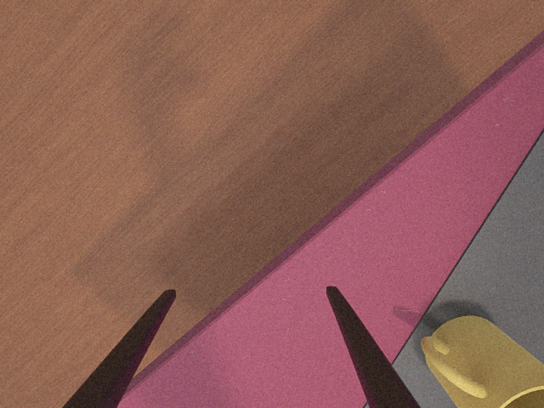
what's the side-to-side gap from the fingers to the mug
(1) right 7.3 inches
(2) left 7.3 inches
(1) right 7.3 inches
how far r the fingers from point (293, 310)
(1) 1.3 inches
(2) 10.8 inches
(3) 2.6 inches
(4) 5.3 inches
(4) 5.3 inches
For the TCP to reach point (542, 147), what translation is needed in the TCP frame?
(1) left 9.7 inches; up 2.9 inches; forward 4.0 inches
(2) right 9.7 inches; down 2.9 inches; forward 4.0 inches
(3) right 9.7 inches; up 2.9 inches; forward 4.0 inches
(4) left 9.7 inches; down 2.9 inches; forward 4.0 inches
(3) right 9.7 inches; up 2.9 inches; forward 4.0 inches
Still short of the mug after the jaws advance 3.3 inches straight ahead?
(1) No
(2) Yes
(1) No
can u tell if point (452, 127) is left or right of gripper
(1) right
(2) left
(1) right
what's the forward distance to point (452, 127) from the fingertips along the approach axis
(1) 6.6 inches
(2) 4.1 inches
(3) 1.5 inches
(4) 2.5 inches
(2) 4.1 inches
